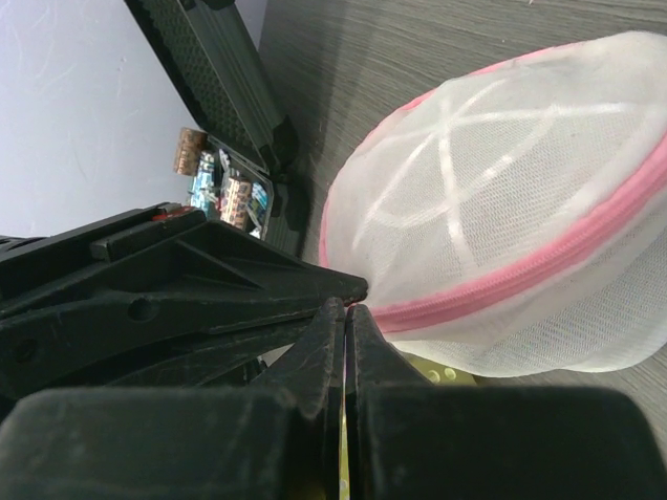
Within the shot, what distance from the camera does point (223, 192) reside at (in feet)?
2.070

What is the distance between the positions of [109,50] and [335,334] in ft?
2.338

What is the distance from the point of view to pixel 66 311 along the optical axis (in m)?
0.140

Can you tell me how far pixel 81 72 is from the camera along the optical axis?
666 mm

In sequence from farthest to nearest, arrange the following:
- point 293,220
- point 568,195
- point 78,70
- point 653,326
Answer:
point 78,70, point 293,220, point 653,326, point 568,195

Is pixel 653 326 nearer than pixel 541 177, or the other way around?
pixel 541 177

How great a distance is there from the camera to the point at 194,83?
25.99 inches

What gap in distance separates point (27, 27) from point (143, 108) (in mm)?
168

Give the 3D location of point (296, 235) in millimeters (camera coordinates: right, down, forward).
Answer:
(-42, -17, 528)

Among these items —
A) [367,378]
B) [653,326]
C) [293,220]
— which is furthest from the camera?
[293,220]

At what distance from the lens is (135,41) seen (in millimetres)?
675

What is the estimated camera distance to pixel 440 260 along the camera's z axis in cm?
16.0

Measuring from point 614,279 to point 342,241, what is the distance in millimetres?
110

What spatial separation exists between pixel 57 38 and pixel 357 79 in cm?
45.5

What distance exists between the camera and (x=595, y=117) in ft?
0.479

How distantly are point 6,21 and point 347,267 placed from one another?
66.3 cm

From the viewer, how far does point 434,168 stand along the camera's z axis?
0.569ft

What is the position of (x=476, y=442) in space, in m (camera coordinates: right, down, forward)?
(0.010, 0.014, 0.031)

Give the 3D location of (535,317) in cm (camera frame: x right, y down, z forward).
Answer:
(7.7, 2.6, 16.9)

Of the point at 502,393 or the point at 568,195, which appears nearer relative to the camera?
the point at 502,393

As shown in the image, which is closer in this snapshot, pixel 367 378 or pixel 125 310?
pixel 367 378

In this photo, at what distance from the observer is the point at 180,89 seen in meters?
0.705

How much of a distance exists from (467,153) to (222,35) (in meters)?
0.326
